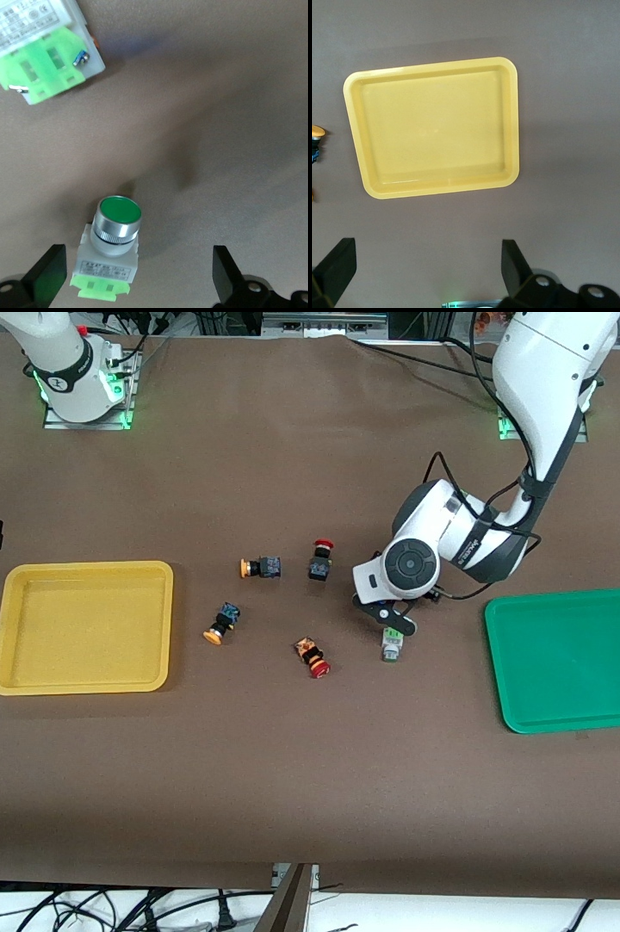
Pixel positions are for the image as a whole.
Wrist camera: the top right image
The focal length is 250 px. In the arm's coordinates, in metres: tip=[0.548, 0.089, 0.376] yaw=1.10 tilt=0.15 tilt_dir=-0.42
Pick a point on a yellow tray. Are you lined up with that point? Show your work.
Yellow tray: pixel (441, 128)
Going straight down, the gripper lands at: (439, 137)
Gap right in the picture ≈ 0.003 m
Gap up in the picture ≈ 0.018 m
Picture right, in the arm's axes = (cos(yaw), sin(yaw)) = (cos(1.10), sin(1.10)) = (0.454, 0.891)
Picture up, in the arm's axes = (-sin(yaw), cos(yaw)) = (-0.891, 0.454)
Move = gap right * picture right + gap up * picture up = 0.003 * (0.454, 0.891) + 0.018 * (-0.891, 0.454) = (-0.015, 0.011) m
Target = tip + move = (0.548, 0.089) + (-0.015, 0.011) = (0.533, 0.100) m
Distance to move = sqrt((-0.015)^2 + 0.011^2) = 0.019 m
Lined up (within 0.02 m)? 0.019 < 0.02, so yes
